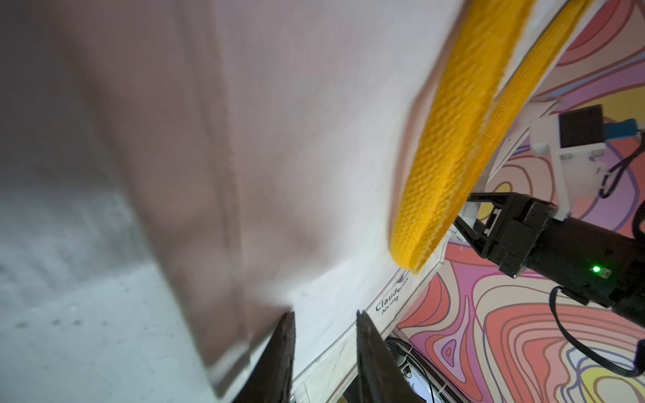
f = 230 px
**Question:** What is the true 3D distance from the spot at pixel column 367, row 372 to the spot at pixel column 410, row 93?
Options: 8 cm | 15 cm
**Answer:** 8 cm

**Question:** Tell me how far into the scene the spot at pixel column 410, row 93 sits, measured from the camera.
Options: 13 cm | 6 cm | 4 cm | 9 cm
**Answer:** 6 cm

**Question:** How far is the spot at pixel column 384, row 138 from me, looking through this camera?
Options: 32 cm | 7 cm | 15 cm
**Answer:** 7 cm

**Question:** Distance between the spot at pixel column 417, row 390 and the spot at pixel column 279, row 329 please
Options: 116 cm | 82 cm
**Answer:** 82 cm

